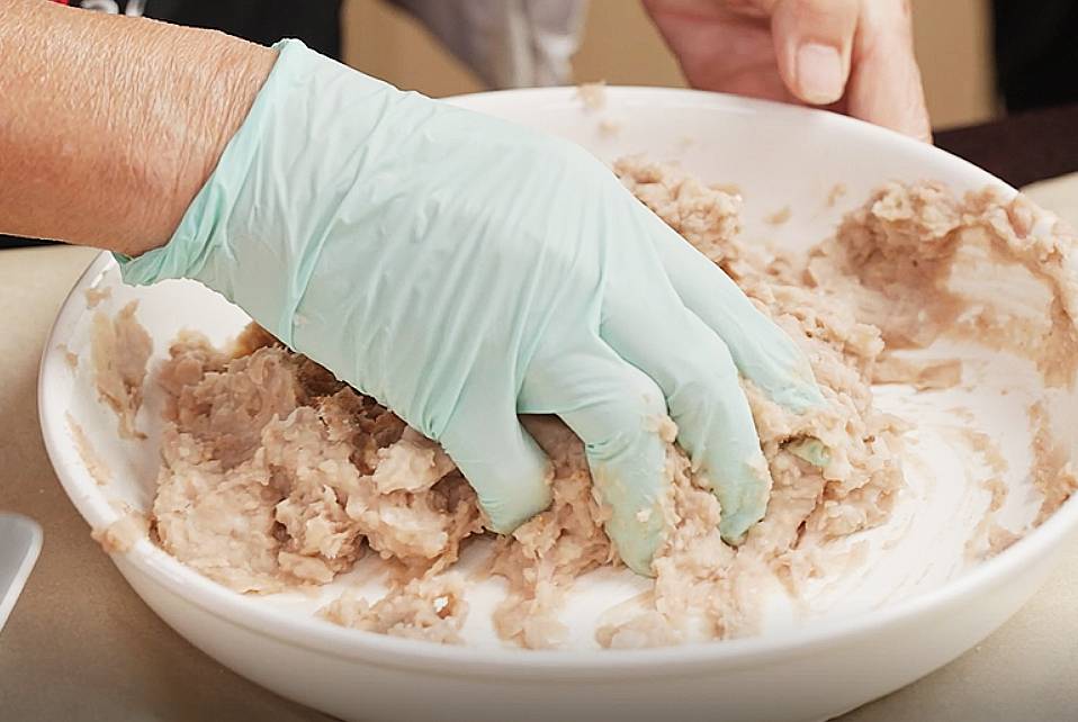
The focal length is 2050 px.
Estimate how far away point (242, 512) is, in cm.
62.9
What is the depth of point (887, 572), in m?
0.631
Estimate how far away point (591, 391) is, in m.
0.595
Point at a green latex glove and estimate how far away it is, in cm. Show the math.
Pixel: (487, 294)
Endpoints: (228, 153), (769, 479)
Apparent size = sqrt((769 - 228)**2 + (479 - 153)**2) = 632 px
True size ~ 18.5 cm
Distance from the camera = focal length * true size / apparent size = 2050 * 18.5 / 632 = 60.0 cm
